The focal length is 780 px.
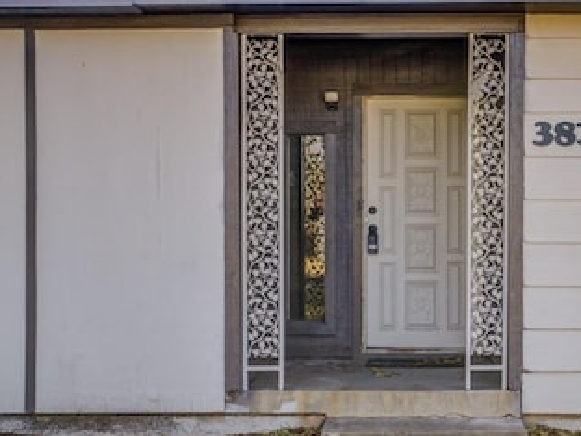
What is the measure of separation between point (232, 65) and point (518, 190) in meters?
1.93

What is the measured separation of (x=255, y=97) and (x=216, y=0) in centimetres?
77

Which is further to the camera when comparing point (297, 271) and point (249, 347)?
point (297, 271)

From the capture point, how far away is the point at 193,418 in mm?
5008

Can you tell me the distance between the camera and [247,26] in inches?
197

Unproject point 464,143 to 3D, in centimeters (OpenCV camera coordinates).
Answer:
(142, -61, 627)

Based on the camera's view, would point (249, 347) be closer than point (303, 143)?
Yes

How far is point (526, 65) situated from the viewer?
4698 mm

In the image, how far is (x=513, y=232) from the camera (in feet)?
15.6

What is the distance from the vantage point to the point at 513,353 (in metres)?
4.73

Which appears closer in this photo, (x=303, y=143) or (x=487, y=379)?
(x=487, y=379)

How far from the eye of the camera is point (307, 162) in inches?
256

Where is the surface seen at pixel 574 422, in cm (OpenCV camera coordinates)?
(177, 128, 465)

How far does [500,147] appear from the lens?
5105 mm

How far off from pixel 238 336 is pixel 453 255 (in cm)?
213

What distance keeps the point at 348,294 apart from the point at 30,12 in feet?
9.93

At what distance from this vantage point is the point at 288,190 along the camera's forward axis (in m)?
6.51

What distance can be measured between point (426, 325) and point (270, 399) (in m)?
1.82

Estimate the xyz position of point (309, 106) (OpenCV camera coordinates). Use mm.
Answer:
(163, -905, 6464)

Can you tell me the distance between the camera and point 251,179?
545 centimetres

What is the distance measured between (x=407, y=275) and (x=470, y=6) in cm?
243
